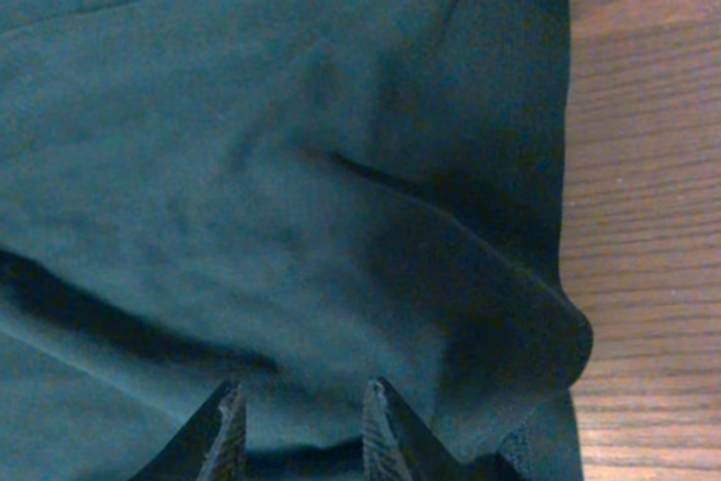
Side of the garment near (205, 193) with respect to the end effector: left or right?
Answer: Left
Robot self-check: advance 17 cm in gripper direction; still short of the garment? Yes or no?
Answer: No
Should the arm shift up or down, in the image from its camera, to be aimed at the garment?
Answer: Up
